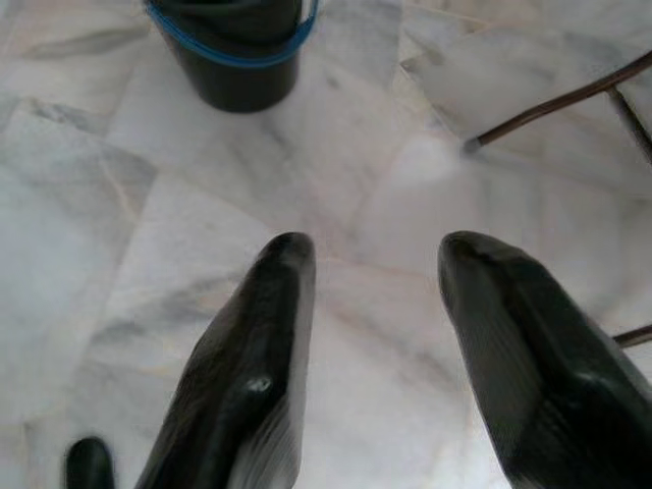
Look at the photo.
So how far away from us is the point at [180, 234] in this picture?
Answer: 74.9cm.
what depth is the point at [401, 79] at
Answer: 86.5cm.
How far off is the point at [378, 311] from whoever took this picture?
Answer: 71.3cm.
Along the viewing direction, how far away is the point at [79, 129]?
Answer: 82.9cm.
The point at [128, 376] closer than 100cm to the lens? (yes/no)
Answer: Yes.
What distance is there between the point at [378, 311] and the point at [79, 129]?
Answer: 68.5cm.
